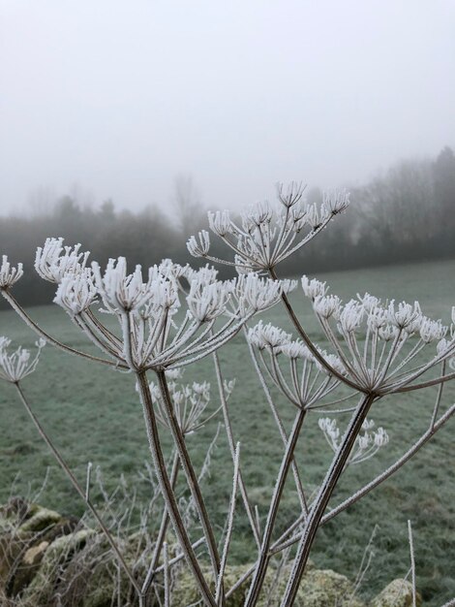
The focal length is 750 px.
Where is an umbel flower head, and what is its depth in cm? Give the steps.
Pixel: (153, 305)
Edges: (5, 271), (275, 303)
Size in pixels = sqrt((275 - 5)^2 + (303 - 271)^2) = 272 px
True size: about 15.6 cm
Depth = focal length * true size / size in pixels = 750 * 15.6 / 272 = 43.0 cm
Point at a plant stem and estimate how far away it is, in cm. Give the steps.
Pixel: (189, 471)
Edges: (158, 370), (222, 593)
Size in pixels = sqrt((222 - 158)^2 + (593 - 370)^2) = 232 px
True size: about 14.7 cm
Depth = focal length * true size / size in pixels = 750 * 14.7 / 232 = 47.5 cm
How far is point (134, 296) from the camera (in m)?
0.385
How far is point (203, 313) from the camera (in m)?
0.409
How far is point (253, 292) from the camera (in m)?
0.422
